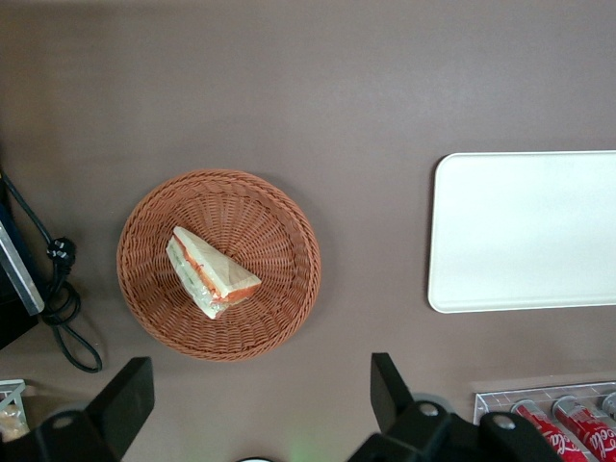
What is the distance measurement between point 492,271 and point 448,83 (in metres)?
0.315

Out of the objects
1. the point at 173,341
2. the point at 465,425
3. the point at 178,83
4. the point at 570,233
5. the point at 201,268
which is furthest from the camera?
the point at 570,233

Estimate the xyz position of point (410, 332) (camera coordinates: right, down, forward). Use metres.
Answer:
(0.173, 0.168, 0.648)

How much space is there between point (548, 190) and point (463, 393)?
388mm

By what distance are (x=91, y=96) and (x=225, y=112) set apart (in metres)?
0.188

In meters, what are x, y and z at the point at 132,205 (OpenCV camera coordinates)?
(-0.271, -0.046, 0.565)

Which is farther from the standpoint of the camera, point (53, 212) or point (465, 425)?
point (53, 212)

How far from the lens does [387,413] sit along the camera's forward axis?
0.391 feet

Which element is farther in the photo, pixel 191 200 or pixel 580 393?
pixel 580 393

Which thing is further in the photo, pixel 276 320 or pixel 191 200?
pixel 276 320

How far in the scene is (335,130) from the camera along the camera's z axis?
21.99 inches

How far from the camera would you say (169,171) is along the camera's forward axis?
557 mm

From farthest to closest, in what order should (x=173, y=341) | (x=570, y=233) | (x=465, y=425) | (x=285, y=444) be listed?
(x=285, y=444)
(x=570, y=233)
(x=173, y=341)
(x=465, y=425)

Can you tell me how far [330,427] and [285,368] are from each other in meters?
0.152

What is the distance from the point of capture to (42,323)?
600mm

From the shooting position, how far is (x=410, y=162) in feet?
1.893

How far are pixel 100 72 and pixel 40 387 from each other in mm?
521

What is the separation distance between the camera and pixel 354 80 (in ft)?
1.782

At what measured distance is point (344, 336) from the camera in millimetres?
642

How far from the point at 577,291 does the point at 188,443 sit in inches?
29.20

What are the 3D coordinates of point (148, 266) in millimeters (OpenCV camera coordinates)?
(-246, 46, 566)

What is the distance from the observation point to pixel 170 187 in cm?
50.6

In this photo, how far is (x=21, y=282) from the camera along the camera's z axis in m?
0.485
